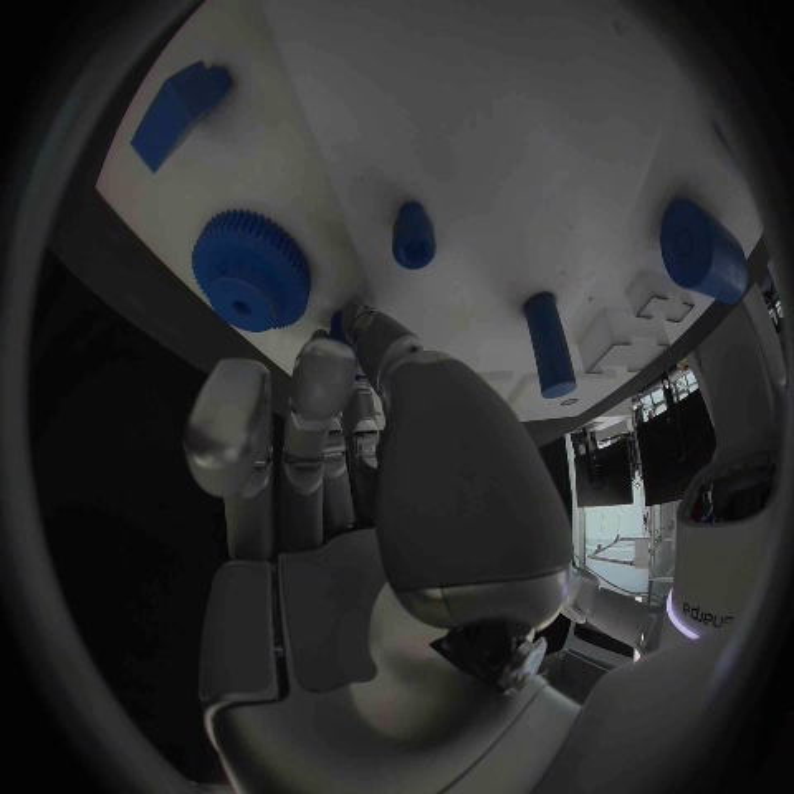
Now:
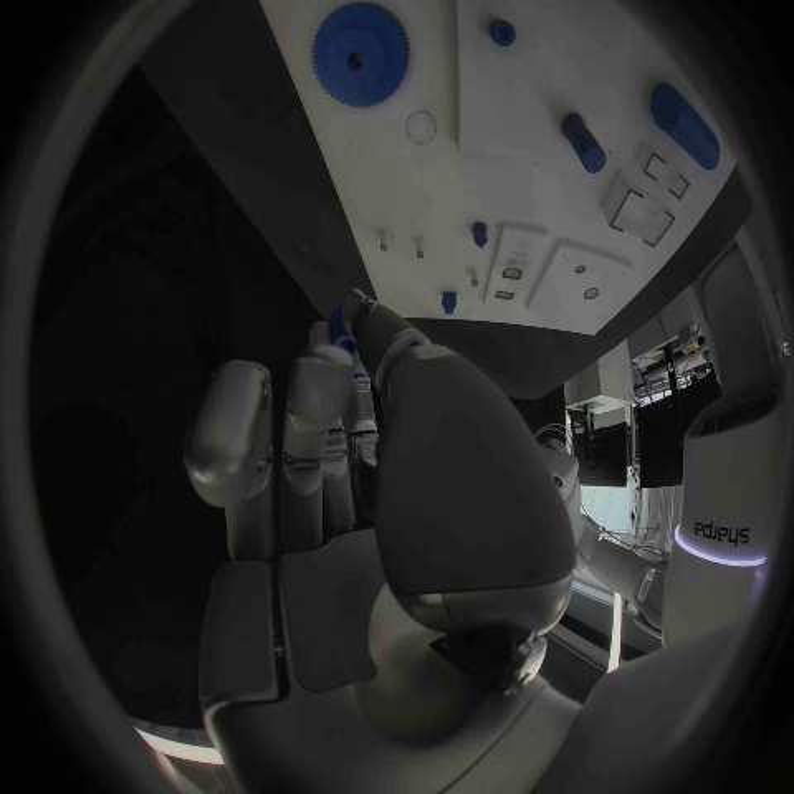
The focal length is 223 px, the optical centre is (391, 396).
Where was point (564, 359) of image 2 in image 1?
[550, 431]
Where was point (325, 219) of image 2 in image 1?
[279, 384]
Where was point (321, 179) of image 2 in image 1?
[264, 362]
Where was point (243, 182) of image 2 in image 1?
[196, 359]
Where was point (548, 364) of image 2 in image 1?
[534, 436]
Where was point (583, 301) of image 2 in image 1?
[561, 405]
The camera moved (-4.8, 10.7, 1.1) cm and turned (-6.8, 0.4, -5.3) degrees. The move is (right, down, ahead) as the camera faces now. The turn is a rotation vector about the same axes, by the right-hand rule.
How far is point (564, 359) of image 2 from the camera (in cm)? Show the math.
In image 1: (550, 431)
Lens distortion: too large to triangulate
Depth ≈ 40.1 cm
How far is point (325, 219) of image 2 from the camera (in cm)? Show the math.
In image 1: (279, 384)
Lens distortion: too large to triangulate
Depth ≈ 20.9 cm
